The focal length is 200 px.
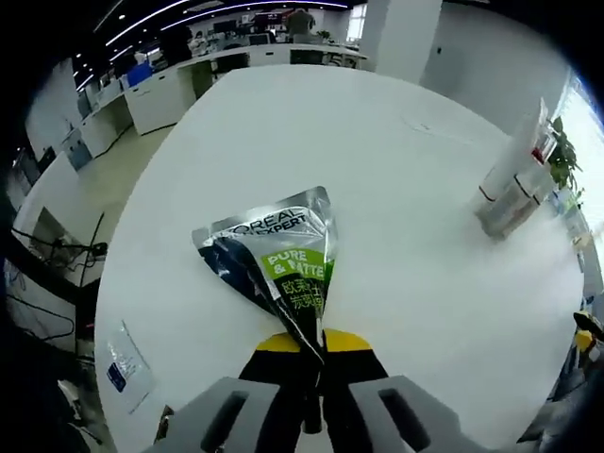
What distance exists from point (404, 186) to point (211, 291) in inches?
9.02

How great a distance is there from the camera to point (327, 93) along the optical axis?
37.0cm

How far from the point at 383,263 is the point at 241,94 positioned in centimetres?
46.0

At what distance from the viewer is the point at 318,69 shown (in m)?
0.551

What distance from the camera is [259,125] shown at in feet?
0.869

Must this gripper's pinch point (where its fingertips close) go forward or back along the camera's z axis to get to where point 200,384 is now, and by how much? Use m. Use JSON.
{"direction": "back", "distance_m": 0.027}

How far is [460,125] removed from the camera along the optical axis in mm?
433

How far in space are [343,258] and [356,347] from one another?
8.6 cm

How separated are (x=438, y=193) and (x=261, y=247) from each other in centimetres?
22.9

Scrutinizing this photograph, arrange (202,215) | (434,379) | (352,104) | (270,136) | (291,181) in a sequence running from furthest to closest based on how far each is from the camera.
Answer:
(352,104) > (270,136) > (291,181) > (202,215) > (434,379)

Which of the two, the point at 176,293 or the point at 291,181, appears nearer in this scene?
the point at 176,293

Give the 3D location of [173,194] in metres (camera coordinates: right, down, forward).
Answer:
(-0.157, -0.050, 0.184)

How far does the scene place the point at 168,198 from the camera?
18.1 cm

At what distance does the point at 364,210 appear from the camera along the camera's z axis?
19.0 centimetres

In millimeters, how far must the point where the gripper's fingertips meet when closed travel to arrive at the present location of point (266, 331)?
31

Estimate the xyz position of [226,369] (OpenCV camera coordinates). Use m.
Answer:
(-0.058, 0.090, 0.108)

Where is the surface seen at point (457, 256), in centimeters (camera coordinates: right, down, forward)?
(15.7, 1.8, 17.2)

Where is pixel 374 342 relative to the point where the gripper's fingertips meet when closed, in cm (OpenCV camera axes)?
(4.9, 2.5, 0.3)

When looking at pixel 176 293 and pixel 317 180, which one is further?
pixel 317 180

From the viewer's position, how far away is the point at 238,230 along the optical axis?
0.442 ft

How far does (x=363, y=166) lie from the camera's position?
0.227 meters

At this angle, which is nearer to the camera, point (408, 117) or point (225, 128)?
point (225, 128)

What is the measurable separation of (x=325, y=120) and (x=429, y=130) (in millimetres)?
244

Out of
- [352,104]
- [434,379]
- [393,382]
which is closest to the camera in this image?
[393,382]

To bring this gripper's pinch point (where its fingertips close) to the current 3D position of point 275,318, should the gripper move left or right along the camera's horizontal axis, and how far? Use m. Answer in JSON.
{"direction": "left", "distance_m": 0.023}

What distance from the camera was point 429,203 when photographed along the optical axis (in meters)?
0.207
